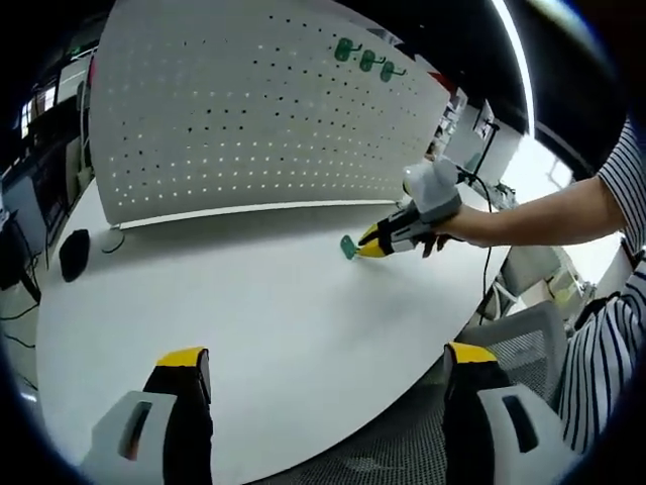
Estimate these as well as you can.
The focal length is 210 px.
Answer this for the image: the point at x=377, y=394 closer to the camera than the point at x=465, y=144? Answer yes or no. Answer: yes
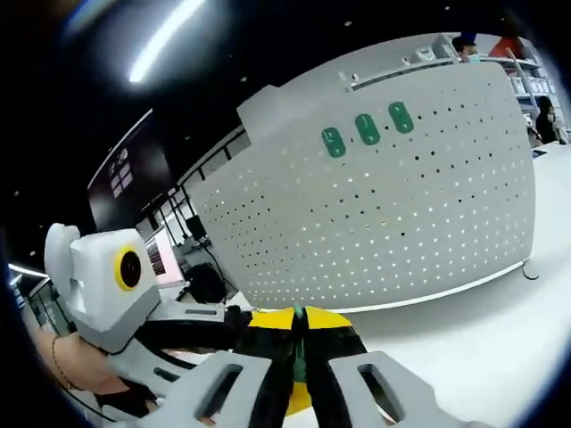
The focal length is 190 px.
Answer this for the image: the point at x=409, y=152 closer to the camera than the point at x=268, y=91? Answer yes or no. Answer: yes
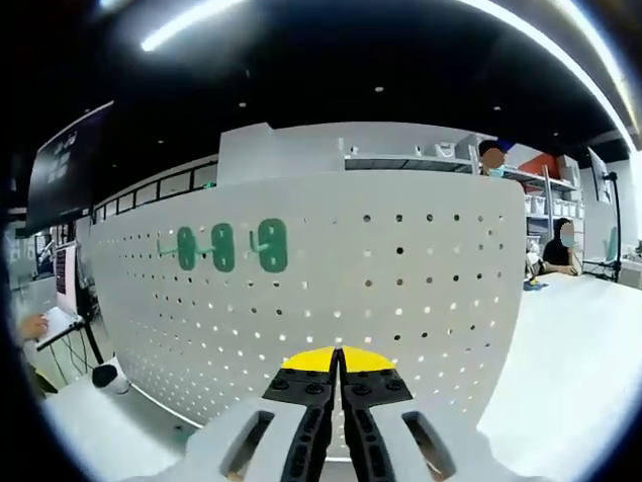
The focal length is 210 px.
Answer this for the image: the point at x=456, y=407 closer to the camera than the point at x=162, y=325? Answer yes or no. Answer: yes
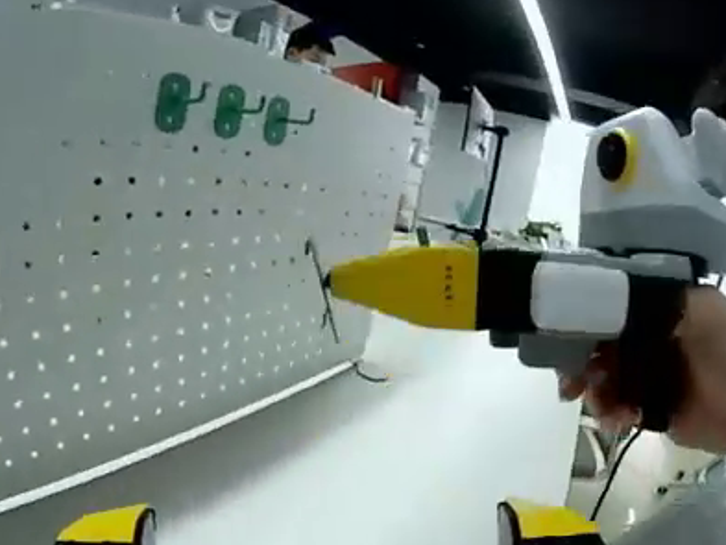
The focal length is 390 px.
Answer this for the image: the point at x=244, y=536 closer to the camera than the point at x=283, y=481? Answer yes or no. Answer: yes
